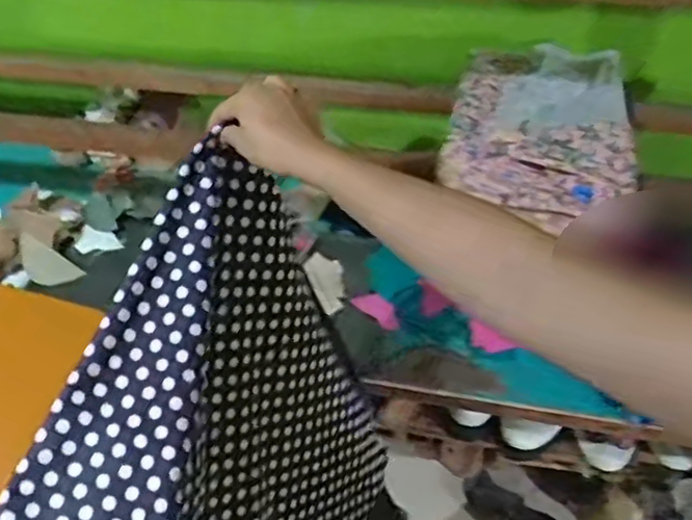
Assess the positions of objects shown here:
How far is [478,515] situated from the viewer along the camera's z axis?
4.440ft

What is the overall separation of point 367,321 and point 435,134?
0.369 m

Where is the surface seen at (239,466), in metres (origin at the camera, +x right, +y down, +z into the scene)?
(-0.107, 0.208, 0.703)

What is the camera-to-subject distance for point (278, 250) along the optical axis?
0.706 meters

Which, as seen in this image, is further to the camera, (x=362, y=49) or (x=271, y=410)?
(x=362, y=49)

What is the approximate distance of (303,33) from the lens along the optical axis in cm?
112.8

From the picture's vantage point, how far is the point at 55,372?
768mm

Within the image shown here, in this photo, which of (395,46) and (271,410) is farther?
(395,46)

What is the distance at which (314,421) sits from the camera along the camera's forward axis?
31.03 inches

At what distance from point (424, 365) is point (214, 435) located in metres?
0.409

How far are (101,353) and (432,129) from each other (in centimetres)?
73.3

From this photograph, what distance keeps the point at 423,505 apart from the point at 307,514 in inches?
26.22

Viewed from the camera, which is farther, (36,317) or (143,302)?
(36,317)

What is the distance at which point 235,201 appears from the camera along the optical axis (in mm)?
661

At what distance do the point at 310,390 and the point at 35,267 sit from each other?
51.9 cm

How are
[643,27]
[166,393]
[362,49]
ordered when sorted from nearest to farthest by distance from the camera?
[166,393] → [643,27] → [362,49]

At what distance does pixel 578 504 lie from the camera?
1390 millimetres

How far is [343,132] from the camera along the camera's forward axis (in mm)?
1195

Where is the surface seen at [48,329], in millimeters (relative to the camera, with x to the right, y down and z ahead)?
(-338, 79, 794)

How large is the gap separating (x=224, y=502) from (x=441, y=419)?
45.3 centimetres

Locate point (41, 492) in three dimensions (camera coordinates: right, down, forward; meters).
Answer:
(-0.224, 0.170, 0.512)

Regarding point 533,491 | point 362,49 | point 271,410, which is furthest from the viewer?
point 533,491

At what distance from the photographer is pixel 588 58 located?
90.6 cm
